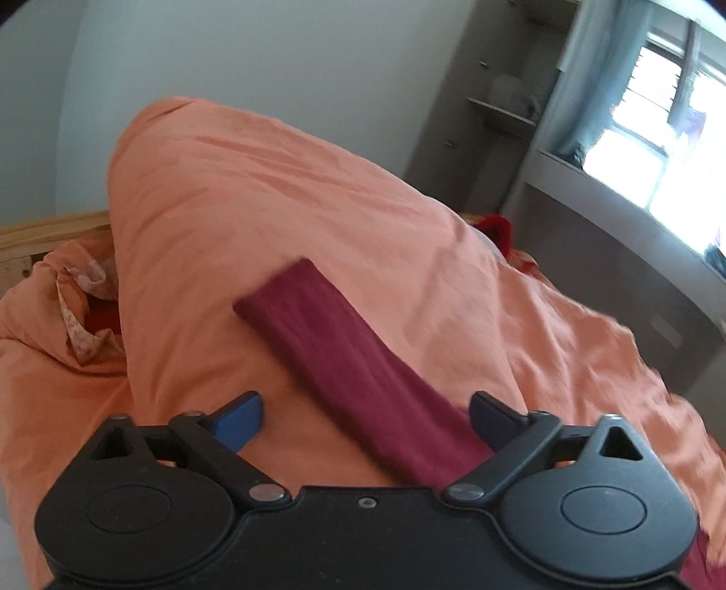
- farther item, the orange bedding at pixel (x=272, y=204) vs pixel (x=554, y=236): Pixel (x=554, y=236)
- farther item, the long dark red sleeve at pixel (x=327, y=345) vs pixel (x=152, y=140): Pixel (x=152, y=140)
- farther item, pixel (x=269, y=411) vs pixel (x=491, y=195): Pixel (x=491, y=195)
